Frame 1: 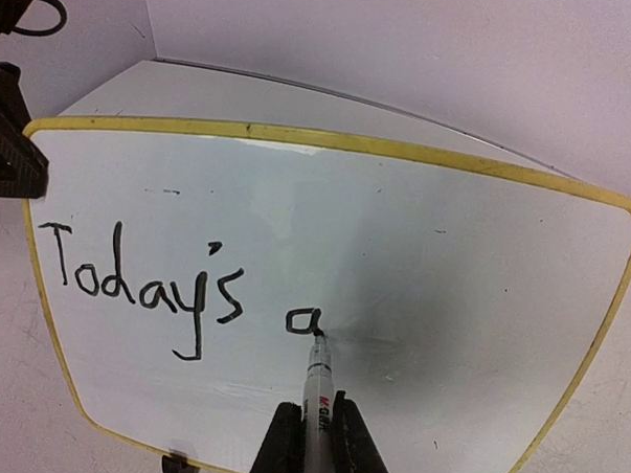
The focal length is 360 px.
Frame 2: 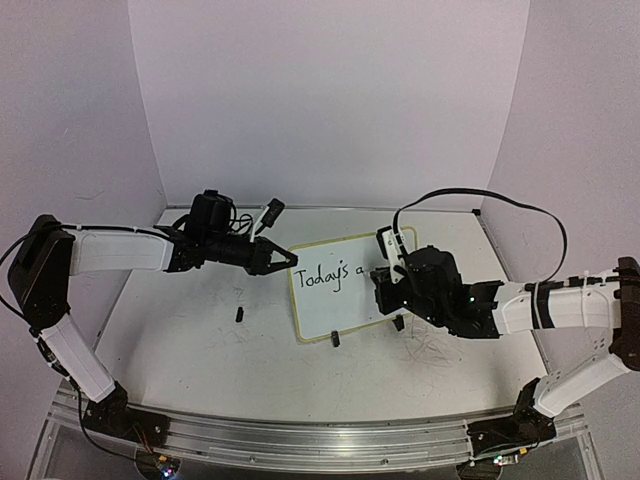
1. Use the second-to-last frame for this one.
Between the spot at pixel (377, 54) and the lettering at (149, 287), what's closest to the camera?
The lettering at (149, 287).
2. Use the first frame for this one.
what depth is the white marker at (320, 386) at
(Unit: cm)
10.5 cm.
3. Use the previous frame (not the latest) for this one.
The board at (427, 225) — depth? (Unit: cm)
12.5 cm.
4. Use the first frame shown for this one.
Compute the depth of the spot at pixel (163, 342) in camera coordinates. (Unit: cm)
15.9 cm.
